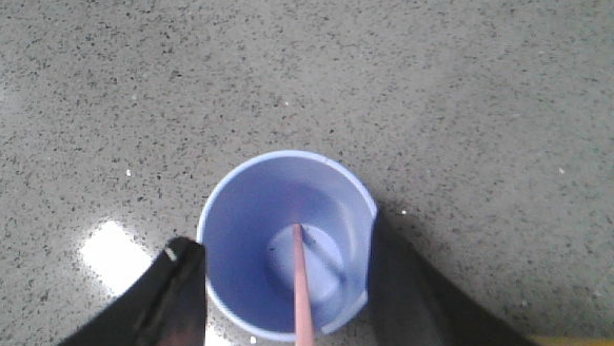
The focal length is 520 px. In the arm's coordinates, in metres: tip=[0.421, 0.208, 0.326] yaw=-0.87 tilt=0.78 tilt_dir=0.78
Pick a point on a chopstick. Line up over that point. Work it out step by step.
Chopstick: at (300, 301)
Spot straight below the gripper: (305, 308)
Gap right in the picture: about -0.003 m
Gap up in the picture: about 0.004 m
Picture right, in the arm's axes = (cos(yaw), sin(yaw)) = (cos(-0.87), sin(-0.87)) = (0.645, -0.764)
Picture up, in the arm's axes = (-sin(yaw), cos(yaw)) = (0.764, 0.645)
Move = gap right * picture right + gap up * picture up = -0.003 * (0.645, -0.764) + 0.004 * (0.764, 0.645) = (0.001, 0.005) m
Goal = tip + move = (0.421, 0.208) + (0.001, 0.005) = (0.422, 0.213) m
Length of the move = sqrt(0.001^2 + 0.005^2) = 0.005 m
Lined up before moving (within 0.02 m)? 0.005 < 0.02, so yes
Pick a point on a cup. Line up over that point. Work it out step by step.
Cup: at (246, 269)
Spot straight below the gripper: (305, 308)
Gap right in the picture: about -0.033 m
Gap up in the picture: about 0.025 m
Picture right, in the arm's axes = (cos(yaw), sin(yaw)) = (cos(-0.87), sin(-0.87)) = (0.645, -0.764)
Picture up, in the arm's axes = (-sin(yaw), cos(yaw)) = (0.764, 0.645)
Move = gap right * picture right + gap up * picture up = -0.033 * (0.645, -0.764) + 0.025 * (0.764, 0.645) = (-0.002, 0.041) m
Goal = tip + move = (0.421, 0.208) + (-0.002, 0.041) = (0.419, 0.249) m
Length of the move = sqrt((-0.002)^2 + 0.041^2) = 0.041 m
Lined up before moving (within 0.02 m)? 0.041 >= 0.02, so no
